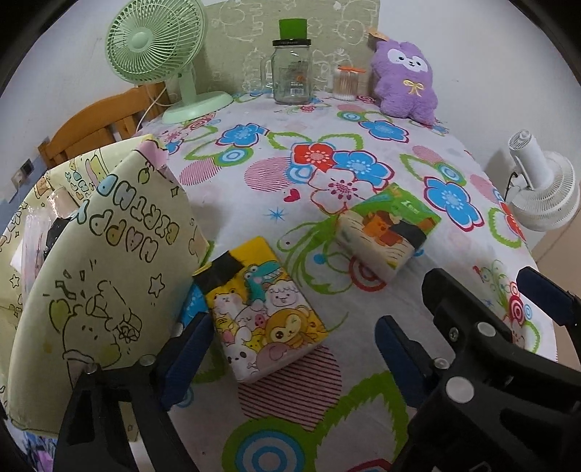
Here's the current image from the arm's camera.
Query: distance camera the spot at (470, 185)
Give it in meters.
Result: 0.215 meters
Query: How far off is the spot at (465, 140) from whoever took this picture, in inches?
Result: 17.6 inches
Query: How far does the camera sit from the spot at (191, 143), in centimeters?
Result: 28.2 centimeters
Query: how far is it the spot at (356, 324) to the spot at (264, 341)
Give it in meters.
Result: 0.058 meters
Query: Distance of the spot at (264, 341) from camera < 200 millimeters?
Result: yes
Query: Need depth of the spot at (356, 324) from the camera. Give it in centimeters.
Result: 12.8 centimeters
